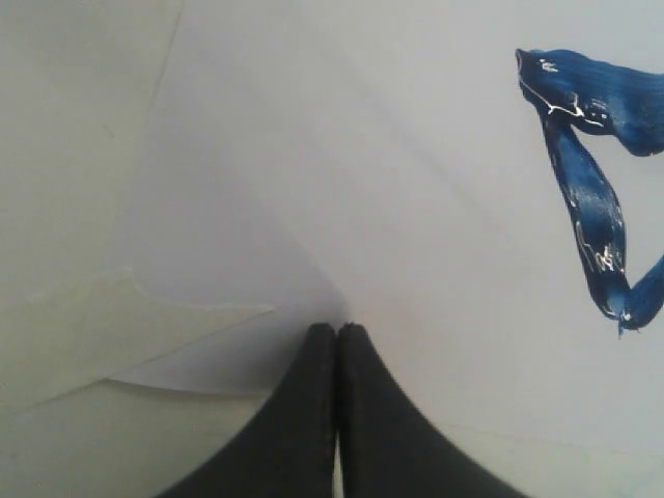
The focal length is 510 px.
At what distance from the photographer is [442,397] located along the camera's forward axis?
0.149m

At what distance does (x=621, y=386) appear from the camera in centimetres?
18.1

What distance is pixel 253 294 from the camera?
127 millimetres

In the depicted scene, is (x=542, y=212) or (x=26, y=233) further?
(x=542, y=212)

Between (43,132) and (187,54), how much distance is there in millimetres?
36

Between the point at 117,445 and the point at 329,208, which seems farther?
the point at 329,208

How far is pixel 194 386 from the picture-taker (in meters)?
0.120

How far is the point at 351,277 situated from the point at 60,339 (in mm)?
70

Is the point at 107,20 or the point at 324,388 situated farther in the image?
the point at 107,20

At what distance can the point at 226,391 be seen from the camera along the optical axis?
0.123 metres

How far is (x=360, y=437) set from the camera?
0.073 meters

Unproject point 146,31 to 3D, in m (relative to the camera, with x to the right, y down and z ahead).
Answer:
(-0.042, -0.044, 0.117)

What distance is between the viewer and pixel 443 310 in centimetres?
15.0

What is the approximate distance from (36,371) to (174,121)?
61 millimetres

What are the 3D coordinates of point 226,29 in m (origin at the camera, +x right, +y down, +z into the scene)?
(-0.025, -0.048, 0.125)

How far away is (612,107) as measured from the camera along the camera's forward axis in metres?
0.182

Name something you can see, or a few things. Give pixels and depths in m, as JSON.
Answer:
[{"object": "paper", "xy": [415, 208], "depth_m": 0.147}, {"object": "blue triangle", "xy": [587, 197], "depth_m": 0.177}]

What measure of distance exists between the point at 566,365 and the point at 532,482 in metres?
0.038
